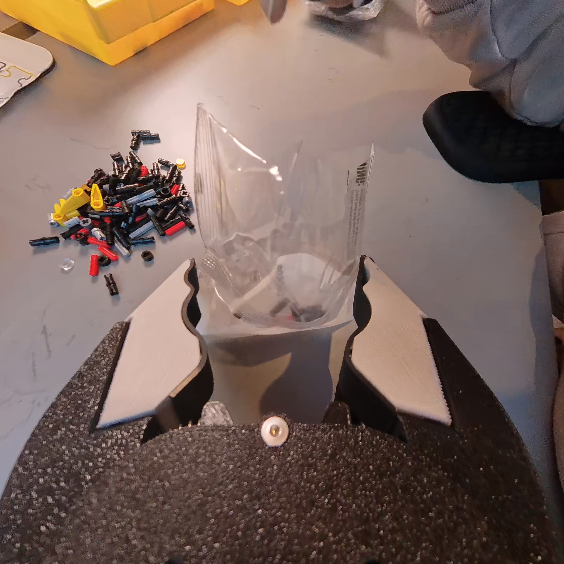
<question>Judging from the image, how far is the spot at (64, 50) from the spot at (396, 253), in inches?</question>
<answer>They're about 16.4 in apart.</answer>
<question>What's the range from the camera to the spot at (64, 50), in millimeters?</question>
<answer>Looks like 263 mm.</answer>
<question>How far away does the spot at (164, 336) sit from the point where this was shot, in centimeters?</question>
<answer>8.1 cm, roughly.</answer>
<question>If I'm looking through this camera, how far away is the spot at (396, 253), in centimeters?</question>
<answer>Close to 20.2 cm.</answer>
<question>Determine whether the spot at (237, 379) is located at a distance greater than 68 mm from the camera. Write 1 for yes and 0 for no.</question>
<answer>1</answer>
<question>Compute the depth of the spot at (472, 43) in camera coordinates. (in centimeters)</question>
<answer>20.2 cm, roughly.</answer>
